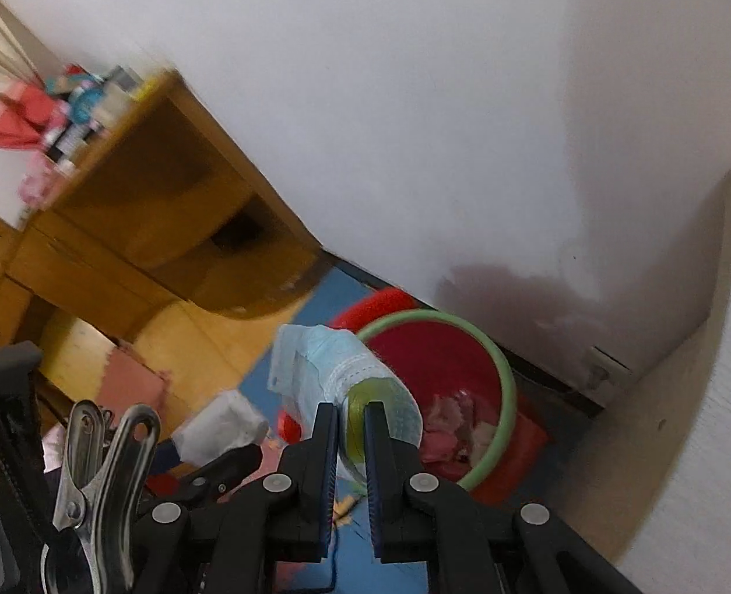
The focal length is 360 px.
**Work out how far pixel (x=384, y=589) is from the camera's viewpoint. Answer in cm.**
63.9 centimetres

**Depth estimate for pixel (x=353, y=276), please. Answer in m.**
1.039 metres

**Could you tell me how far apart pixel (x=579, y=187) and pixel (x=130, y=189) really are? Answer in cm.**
105.9 centimetres

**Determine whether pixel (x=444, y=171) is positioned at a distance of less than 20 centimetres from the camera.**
no

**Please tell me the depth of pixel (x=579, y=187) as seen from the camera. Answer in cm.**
24.2 centimetres

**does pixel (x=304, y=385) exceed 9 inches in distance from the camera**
no

